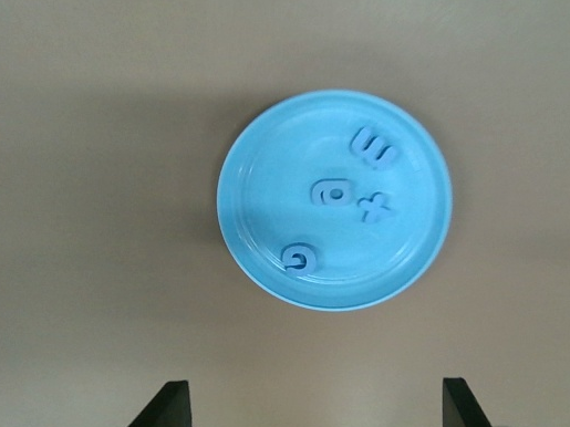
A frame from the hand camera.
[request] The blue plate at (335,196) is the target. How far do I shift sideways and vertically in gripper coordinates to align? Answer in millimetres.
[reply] right 5; up 65
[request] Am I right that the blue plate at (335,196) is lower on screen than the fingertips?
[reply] no
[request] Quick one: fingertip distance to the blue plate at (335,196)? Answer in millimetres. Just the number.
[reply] 230
